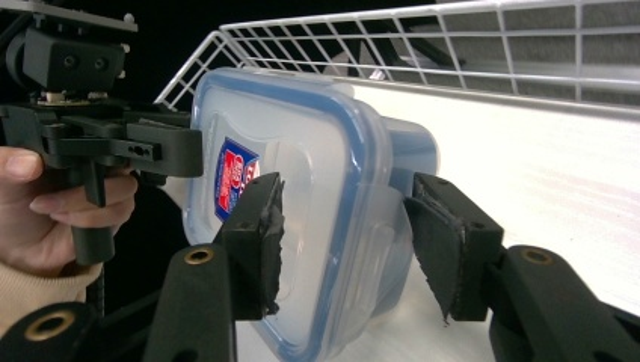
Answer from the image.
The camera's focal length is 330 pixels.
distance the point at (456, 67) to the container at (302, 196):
0.127 metres
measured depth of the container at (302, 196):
0.094 metres
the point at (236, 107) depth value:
0.139 metres
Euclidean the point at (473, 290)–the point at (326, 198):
0.040 metres
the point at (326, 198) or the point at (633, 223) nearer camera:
the point at (326, 198)
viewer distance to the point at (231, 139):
0.146 metres
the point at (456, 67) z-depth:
0.172 metres
